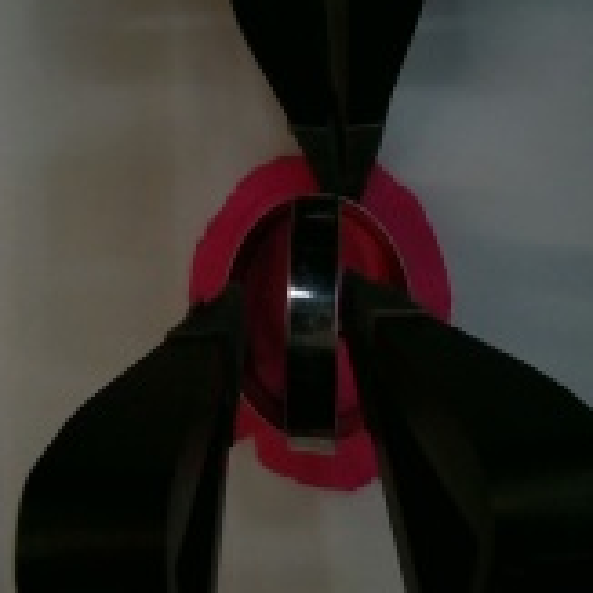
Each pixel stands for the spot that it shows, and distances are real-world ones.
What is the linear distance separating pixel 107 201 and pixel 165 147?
25 millimetres

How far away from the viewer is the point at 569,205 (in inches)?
7.34

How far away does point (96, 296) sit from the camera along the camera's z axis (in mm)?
197

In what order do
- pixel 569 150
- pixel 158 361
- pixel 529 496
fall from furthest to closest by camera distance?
pixel 569 150 > pixel 158 361 > pixel 529 496

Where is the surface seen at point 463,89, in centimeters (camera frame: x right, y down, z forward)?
(5.5, -5.1, 18.9)

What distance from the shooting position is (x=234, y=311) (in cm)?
12.7

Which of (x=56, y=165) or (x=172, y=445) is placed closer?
(x=172, y=445)

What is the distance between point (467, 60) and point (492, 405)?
0.420 ft

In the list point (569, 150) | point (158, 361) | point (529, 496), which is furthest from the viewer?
point (569, 150)

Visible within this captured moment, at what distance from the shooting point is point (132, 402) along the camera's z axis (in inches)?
3.51

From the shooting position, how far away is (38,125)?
19.8 centimetres

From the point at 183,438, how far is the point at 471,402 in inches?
1.66

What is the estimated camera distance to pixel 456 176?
0.189 metres

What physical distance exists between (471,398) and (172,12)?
0.507 feet

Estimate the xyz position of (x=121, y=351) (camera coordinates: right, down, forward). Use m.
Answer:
(-0.061, 0.014, 0.196)

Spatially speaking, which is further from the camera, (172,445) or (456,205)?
(456,205)

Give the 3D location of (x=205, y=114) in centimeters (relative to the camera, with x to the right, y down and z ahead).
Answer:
(-3.2, -4.7, 19.4)

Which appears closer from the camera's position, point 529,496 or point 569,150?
point 529,496

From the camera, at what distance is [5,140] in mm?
199

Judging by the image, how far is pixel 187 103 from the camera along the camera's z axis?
0.195 metres

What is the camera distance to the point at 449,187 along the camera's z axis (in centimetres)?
18.9

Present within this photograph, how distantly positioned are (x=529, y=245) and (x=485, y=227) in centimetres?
1.4

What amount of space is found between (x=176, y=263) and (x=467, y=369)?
122 millimetres
